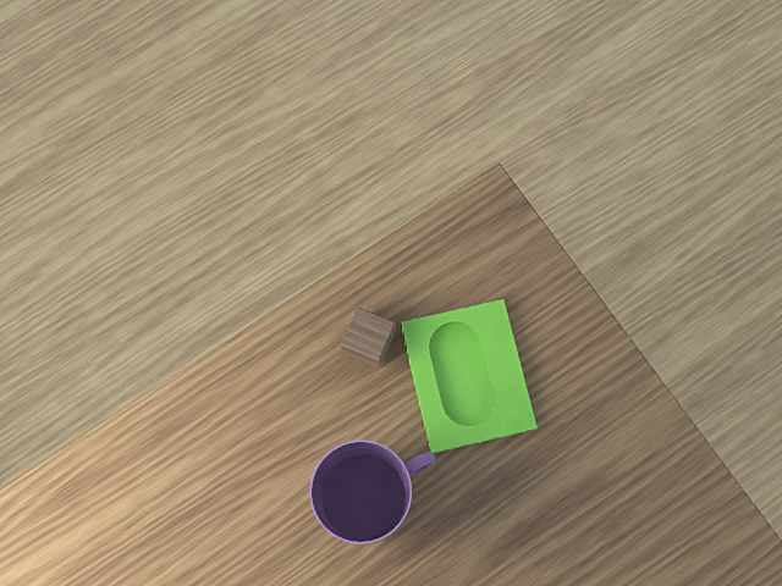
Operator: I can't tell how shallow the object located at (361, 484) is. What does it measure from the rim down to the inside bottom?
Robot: 10 cm
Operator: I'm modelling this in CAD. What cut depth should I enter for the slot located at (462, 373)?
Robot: 1 cm
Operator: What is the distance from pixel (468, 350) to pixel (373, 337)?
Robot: 10 cm
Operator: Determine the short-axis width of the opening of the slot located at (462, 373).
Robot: 5 cm
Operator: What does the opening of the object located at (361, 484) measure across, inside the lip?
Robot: 8 cm
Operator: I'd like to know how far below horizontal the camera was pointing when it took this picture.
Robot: 77°
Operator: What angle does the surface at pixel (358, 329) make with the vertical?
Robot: 90°
